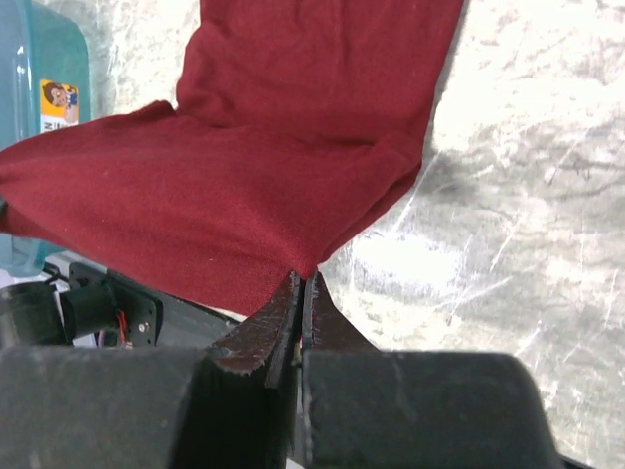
Estimate the camera's range to the spot at pixel (1,271).
[a] 1.258 meters [b] 4.322 meters [c] 0.679 meters [d] 2.332 meters
Answer:
c
Between the spot at pixel (255,234) and the spot at pixel (586,337), how far is it?
[a] 0.471 meters [b] 0.241 meters [c] 1.806 meters [d] 0.922 meters
Answer:
b
How much distance separates the camera from the spot at pixel (516,317)?
[a] 0.484 meters [b] 0.091 meters [c] 0.159 meters [d] 0.278 meters
Answer:
d
Say how far the spot at pixel (1,271) is from the spot at pixel (136,73).
[a] 0.679 meters [b] 0.471 meters
Answer:
b
Need depth of the spot at pixel (582,15) from the camera.
[a] 0.128 meters [b] 0.236 meters
Answer:
b
